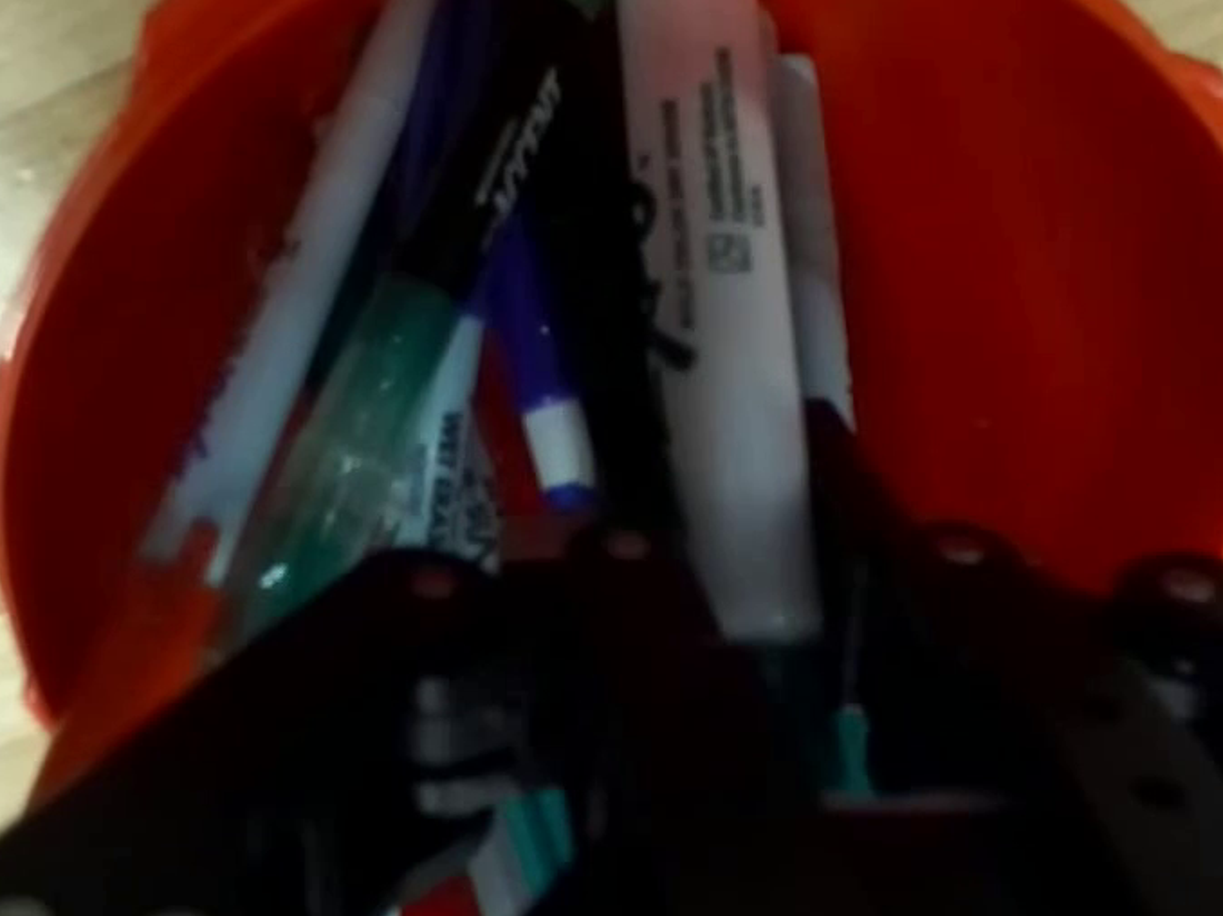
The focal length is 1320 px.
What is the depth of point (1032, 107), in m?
0.16
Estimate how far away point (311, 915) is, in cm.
9.8
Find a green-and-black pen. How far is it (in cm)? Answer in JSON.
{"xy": [505, 143], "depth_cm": 17.1}
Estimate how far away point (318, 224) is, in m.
0.17
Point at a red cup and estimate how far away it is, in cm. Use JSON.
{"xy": [1056, 237], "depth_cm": 17.1}
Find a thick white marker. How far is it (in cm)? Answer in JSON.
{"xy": [713, 291], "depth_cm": 15.1}
